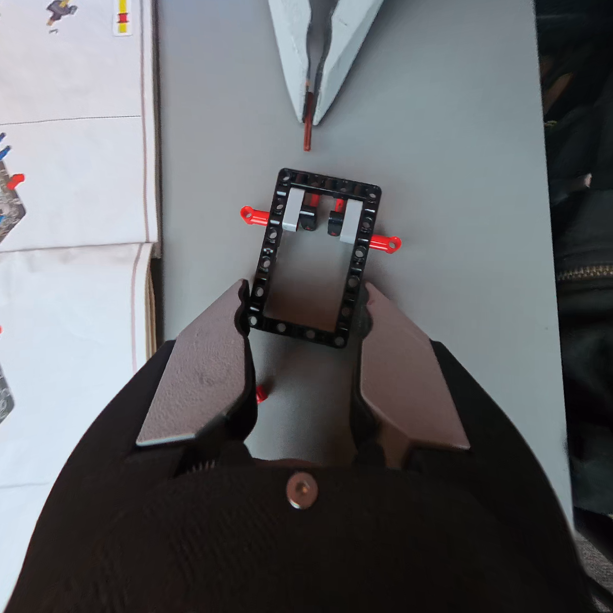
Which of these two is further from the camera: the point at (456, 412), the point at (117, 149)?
point at (117, 149)
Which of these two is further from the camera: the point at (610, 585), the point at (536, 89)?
point at (610, 585)
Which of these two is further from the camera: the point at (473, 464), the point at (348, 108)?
point at (348, 108)
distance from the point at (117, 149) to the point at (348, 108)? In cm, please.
15.0
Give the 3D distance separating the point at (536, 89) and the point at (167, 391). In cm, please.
28.4
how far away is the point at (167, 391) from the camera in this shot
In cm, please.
7.3
